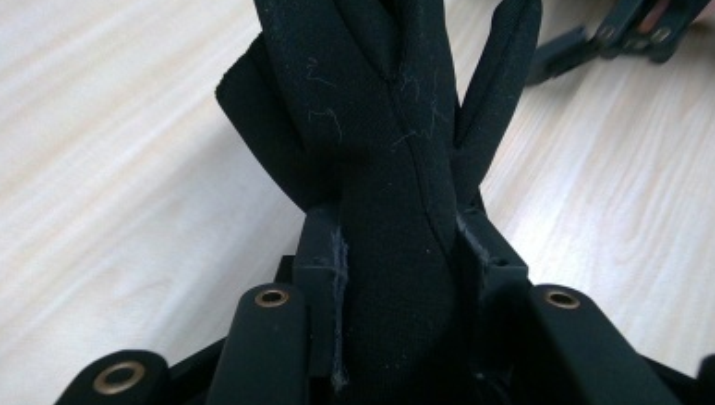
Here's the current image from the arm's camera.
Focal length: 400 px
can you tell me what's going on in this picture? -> a black gripper is around a black fabric glove with bits of lint on it, over a pale wood-grain surface, with part of another dark jointed device at the top right.
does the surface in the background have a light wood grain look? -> yes, it's a pale surface with a wood grain pattern.
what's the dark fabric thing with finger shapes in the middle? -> it looks like a black glove.
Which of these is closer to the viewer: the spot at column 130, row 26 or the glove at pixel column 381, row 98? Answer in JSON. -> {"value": "glove at pixel column 381, row 98"}
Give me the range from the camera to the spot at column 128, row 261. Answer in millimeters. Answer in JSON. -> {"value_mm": 171}
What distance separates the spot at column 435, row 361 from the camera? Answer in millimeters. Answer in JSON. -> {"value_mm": 79}
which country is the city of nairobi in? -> nairobi is in kenya.
